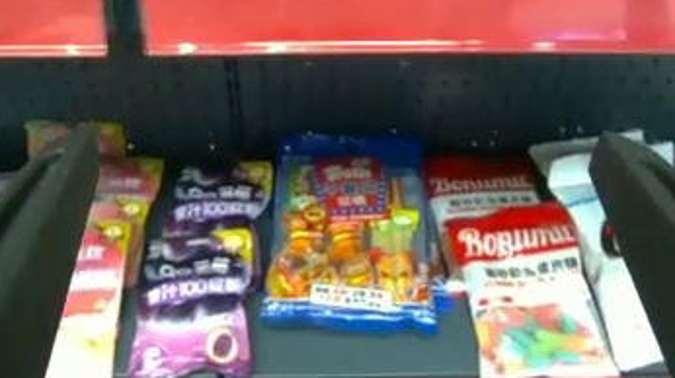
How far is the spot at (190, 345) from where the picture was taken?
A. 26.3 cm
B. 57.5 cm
B
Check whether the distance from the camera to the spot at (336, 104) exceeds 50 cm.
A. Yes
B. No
A
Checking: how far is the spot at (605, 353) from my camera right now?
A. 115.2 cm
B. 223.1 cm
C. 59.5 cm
C
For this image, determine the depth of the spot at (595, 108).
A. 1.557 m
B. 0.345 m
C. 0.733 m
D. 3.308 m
C
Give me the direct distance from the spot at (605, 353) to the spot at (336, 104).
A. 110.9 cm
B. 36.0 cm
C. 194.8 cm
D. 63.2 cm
B
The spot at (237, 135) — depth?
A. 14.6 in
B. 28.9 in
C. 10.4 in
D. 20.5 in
B
